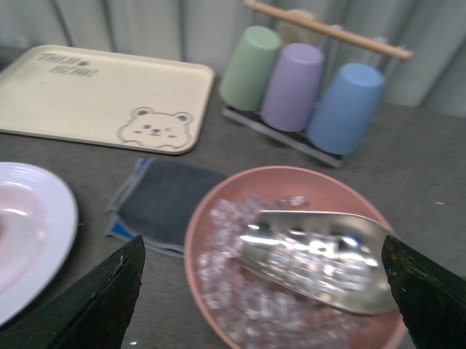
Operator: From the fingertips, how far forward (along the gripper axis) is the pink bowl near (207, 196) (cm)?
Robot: Approximately 16.1 cm.
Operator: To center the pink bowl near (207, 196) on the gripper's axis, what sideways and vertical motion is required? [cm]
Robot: Move the gripper 3.3 cm to the left and 8.8 cm down.
